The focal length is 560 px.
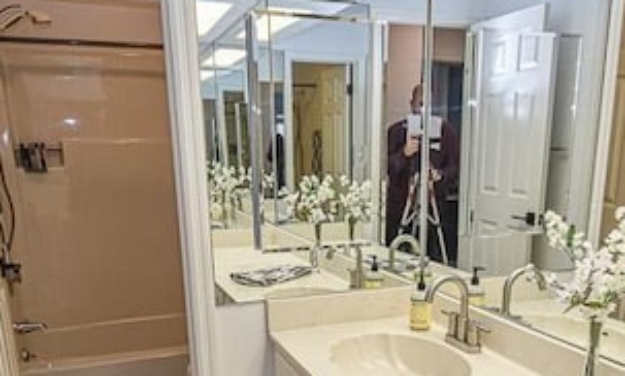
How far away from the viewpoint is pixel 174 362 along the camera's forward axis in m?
2.88

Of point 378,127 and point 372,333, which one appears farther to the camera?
point 378,127

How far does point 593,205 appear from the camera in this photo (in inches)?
56.2

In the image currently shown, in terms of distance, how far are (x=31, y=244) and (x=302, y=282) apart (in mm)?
1687

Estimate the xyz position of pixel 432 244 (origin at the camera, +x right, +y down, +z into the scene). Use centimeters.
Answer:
(44, 22, 207)

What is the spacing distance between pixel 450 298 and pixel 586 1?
96 cm

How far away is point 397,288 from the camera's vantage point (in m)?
2.01

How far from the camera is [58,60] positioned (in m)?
2.95

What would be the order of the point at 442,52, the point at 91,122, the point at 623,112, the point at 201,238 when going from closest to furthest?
the point at 623,112
the point at 201,238
the point at 442,52
the point at 91,122

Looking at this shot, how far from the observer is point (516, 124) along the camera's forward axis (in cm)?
184

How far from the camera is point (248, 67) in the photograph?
83.3 inches

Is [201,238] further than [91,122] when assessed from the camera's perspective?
No

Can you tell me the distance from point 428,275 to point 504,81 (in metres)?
0.70

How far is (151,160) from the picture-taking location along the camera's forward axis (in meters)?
3.13

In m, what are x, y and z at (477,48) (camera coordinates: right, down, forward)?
(0.55, -0.45, 1.98)

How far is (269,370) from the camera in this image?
1868 mm

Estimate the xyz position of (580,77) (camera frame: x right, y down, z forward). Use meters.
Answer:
(0.70, -0.28, 1.54)

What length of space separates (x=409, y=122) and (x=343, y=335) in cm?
83

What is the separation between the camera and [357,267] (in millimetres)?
2093

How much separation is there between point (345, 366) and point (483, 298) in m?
0.50

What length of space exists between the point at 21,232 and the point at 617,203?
2.73m

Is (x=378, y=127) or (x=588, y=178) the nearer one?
(x=588, y=178)

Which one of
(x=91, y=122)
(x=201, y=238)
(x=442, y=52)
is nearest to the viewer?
(x=201, y=238)
